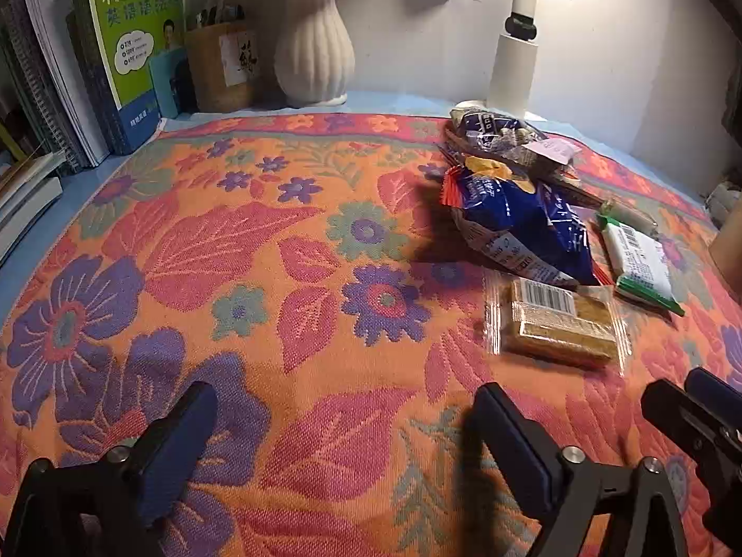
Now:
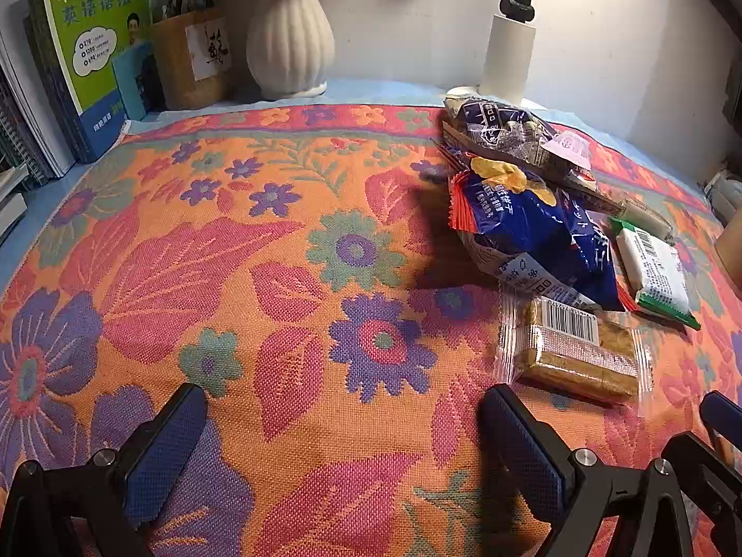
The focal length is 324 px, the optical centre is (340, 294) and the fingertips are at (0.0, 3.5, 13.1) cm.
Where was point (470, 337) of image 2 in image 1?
[460, 301]
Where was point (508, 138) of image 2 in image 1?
[501, 143]
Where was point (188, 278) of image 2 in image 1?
[223, 247]
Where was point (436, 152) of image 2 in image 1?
[441, 156]
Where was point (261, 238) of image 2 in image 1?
[287, 219]
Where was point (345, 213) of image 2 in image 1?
[359, 203]
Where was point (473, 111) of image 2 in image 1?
[473, 120]
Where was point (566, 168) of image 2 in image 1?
[551, 167]
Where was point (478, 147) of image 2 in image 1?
[473, 150]
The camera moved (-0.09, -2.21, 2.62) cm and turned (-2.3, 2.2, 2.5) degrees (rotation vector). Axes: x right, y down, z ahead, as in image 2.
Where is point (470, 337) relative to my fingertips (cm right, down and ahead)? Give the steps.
Same point in image 1: (460, 301)
Lens distortion: small
With the camera's turn undone = (460, 301) rotated by (2.3, -2.2, -2.5) degrees = (446, 283)
Parallax in y = 283 - 337 = -54 px
Pixels from centre = 283 - 294 = -11 px
Depth = (focal length * move down - pixels from centre * move ahead) / parallax = (324 * (-2.21) - (-11) * 2.62) / (-54) = (-716.04 - (-28.82)) / (-54) = -687.22 / (-54) = 12.7 cm
Right of the camera ~ 5.4 cm
Down from the camera ~ 1.8 cm
From the fingertips = (right, down, depth) - fingertips = (5.4, 1.8, 12.7) - (0.0, 3.5, 13.1) = (5.4, -1.7, -0.4) cm
If I closed now, would that point be between the fingertips? no
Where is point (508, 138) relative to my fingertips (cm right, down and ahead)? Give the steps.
Same point in image 1: (501, 143)
Lens distortion: significant, but it mostly cancels in the depth
With the camera's turn undone = (501, 143) rotated by (2.3, -2.2, -2.5) degrees = (482, 123)
Parallax in x = 482 - 508 = -26 px
Pixels from centre = 482 - 340 = 142 px
Depth = (focal length * move right - pixels from centre * move ahead) / parallax = (324 * (-0.09) - 142 * 2.62) / (-26) = (-29.16 - 372.04) / (-26) = -401.2 / (-26) = 15.4 cm
Right of the camera ~ 9.8 cm
Down from the camera ~ -9.1 cm
From the fingertips = (right, down, depth) - fingertips = (9.8, -9.1, 15.4) - (0.0, 3.5, 13.1) = (9.8, -12.6, 2.3) cm
If I closed now, would that point be between the fingertips? no
